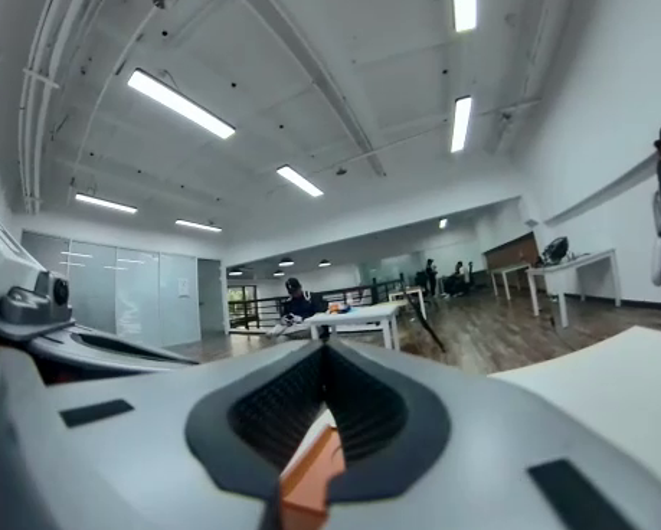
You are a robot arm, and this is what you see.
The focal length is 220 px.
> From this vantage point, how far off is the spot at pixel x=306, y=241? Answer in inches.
205.0 in
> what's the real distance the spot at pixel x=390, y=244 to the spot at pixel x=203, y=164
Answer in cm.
486.6 cm
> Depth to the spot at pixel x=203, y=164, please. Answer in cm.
348.6 cm
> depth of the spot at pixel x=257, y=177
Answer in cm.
423.8 cm
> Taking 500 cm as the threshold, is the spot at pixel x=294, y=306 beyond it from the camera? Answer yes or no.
no
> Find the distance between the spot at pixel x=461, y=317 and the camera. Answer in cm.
391.4 cm
